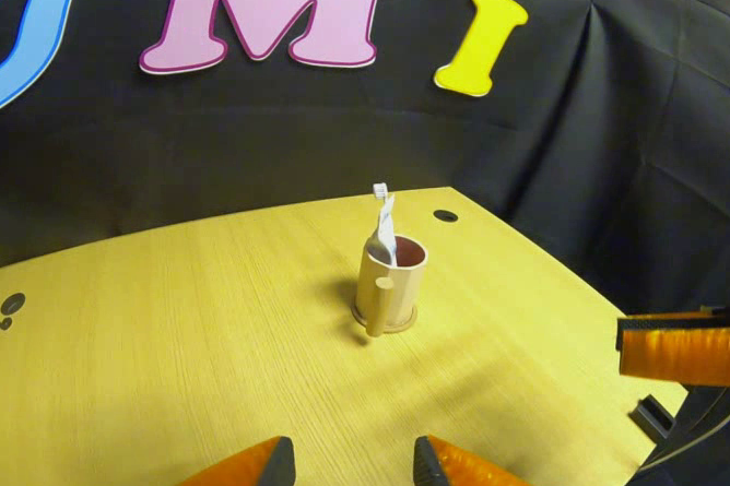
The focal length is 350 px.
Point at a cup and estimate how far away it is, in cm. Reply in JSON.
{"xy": [385, 306], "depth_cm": 36.1}
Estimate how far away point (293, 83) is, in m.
0.435
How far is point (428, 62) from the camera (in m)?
0.489
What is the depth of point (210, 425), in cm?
30.1
